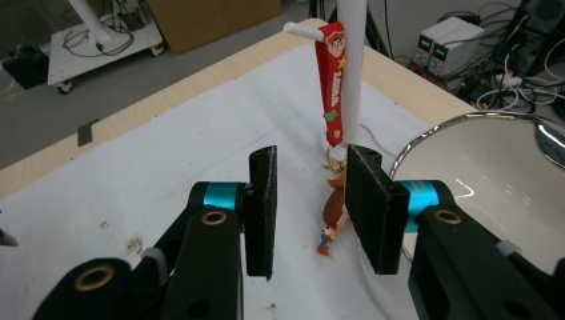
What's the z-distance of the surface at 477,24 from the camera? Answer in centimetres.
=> About 145.4 cm
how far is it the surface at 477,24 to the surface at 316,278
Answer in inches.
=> About 68.1 in
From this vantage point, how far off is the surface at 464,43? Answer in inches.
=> About 46.4 in
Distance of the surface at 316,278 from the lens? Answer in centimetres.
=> About 24.8 cm
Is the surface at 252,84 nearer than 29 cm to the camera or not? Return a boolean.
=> False
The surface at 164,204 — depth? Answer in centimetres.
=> About 32.0 cm
